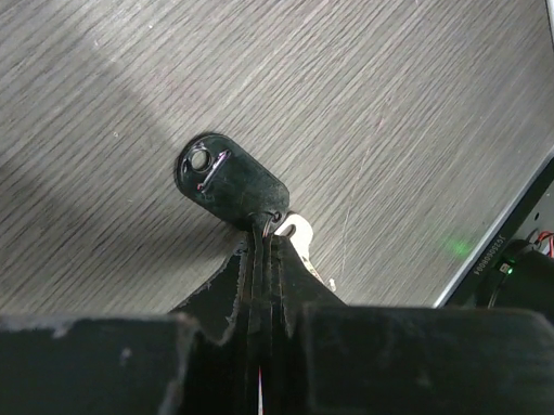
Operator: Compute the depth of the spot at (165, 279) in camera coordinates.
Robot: ~0.139 m
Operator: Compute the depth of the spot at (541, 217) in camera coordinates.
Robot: ~0.314 m
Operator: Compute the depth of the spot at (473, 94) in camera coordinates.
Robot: ~0.214 m
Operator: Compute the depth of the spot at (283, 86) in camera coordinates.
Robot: ~0.140 m
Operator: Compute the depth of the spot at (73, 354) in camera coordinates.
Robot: ~0.032 m
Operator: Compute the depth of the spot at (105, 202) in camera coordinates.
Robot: ~0.117 m
